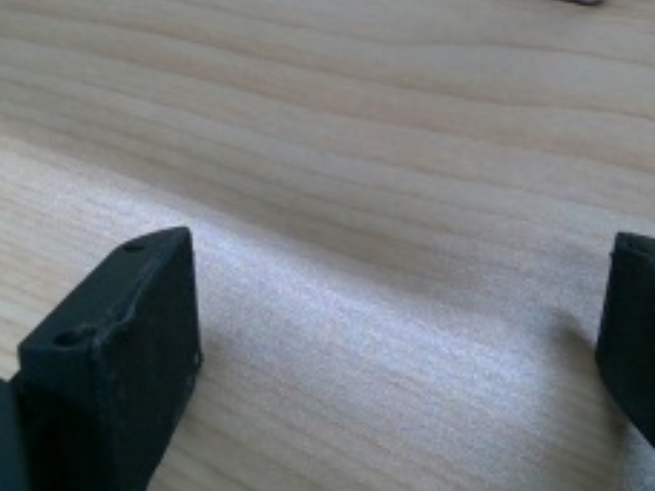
<question>distance camera the spot at pixel (x=570, y=61)
[cm] Return JSON.</question>
<answer>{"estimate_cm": 13.7}</answer>
<question>Hey, which is nearer the camera, the spot at pixel (x=7, y=294) or the spot at pixel (x=383, y=47)? Return JSON.</question>
<answer>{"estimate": "spot at pixel (x=7, y=294)"}</answer>
<question>Tell me the distance between the spot at pixel (x=383, y=47) and the spot at pixel (x=285, y=119). [cm] Return JSON.</question>
<answer>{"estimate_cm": 2.9}</answer>
<question>Which is at less depth: the spot at pixel (x=162, y=7) or the spot at pixel (x=530, y=236)? Return JSON.</question>
<answer>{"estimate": "spot at pixel (x=530, y=236)"}</answer>
<question>How far does the camera sit from the spot at pixel (x=285, y=119) in cm? Return JSON.</question>
<answer>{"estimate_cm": 13.0}</answer>
<question>How much distance separates the camera from the spot at pixel (x=374, y=297) in cm? Return JSON.</question>
<answer>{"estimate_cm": 11.0}</answer>
<question>Please compute the straight-line distance between the spot at pixel (x=7, y=294) and the spot at pixel (x=570, y=61). [cm] Return JSON.</question>
<answer>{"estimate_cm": 12.3}</answer>
